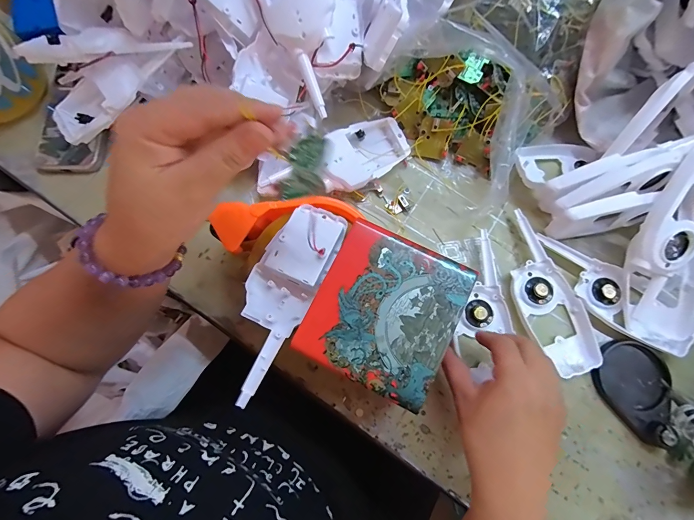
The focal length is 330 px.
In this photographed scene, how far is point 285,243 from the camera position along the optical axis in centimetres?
27.8

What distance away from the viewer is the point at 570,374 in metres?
0.312

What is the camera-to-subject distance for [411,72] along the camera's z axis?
15.00 inches

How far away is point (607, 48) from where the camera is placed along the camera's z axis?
0.308 m

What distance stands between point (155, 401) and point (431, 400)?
310 mm

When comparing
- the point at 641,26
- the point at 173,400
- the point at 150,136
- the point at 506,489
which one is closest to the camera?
the point at 150,136

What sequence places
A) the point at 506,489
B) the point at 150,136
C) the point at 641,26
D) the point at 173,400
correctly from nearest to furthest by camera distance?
the point at 150,136
the point at 506,489
the point at 641,26
the point at 173,400

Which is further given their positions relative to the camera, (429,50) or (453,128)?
(453,128)

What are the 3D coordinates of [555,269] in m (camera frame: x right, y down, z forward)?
(0.216, 0.010, 0.342)

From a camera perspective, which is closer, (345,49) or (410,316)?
(410,316)

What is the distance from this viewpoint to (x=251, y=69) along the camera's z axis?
0.327 m

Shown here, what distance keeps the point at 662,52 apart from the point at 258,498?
1.726ft

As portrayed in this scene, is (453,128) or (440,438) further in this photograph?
(453,128)

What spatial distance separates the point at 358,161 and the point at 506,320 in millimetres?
225

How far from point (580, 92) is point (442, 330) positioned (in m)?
0.294

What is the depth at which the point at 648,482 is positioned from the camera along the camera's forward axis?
30.5 cm

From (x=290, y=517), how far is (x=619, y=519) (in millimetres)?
297

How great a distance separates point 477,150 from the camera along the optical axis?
1.224 ft

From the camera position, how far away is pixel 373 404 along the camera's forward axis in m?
0.324

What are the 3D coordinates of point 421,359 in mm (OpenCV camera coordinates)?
(55, 74, 245)

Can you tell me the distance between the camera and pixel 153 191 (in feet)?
0.590

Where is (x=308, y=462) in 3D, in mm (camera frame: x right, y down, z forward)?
(-42, 224, 365)

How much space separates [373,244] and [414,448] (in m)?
0.203
